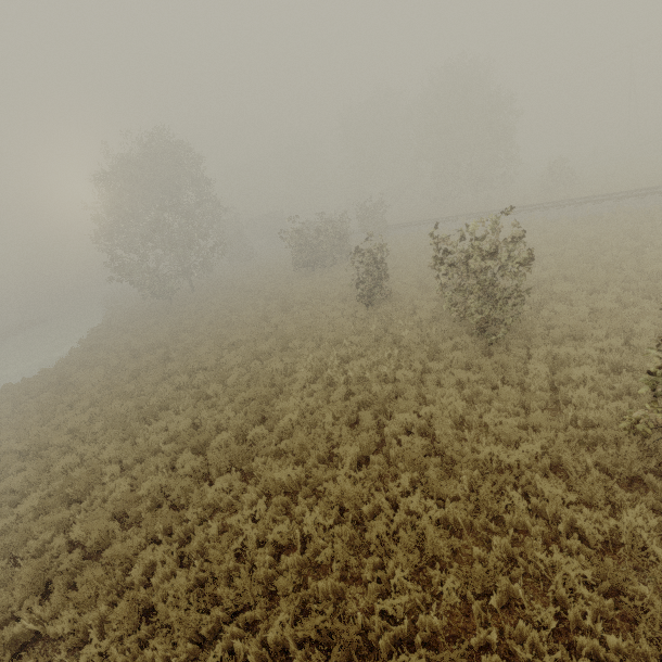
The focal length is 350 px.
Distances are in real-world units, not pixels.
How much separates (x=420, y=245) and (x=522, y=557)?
23701 millimetres

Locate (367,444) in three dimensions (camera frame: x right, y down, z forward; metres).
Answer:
(0.85, 2.65, 8.12)

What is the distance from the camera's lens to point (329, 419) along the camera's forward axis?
30.3 feet

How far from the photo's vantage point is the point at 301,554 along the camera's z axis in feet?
21.2

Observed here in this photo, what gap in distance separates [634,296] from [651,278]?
90.2 inches

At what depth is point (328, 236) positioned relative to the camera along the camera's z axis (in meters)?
28.7

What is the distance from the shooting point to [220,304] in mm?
25615

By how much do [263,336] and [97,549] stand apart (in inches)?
412

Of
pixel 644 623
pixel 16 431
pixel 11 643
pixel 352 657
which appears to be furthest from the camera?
pixel 16 431

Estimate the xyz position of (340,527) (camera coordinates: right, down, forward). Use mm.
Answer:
(169, 3583, 6327)

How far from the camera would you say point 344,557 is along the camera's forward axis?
6.02m

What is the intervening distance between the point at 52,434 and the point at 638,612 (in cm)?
1740

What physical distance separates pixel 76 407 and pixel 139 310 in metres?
21.8

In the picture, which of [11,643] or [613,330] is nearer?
[11,643]

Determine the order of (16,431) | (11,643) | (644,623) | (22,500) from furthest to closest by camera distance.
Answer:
(16,431) > (22,500) > (11,643) > (644,623)

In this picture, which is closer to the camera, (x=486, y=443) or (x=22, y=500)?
(x=486, y=443)

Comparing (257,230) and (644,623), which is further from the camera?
(257,230)

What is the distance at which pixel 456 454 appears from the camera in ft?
23.9

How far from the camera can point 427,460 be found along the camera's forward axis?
22.6 feet

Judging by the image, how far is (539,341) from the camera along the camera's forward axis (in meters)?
9.81
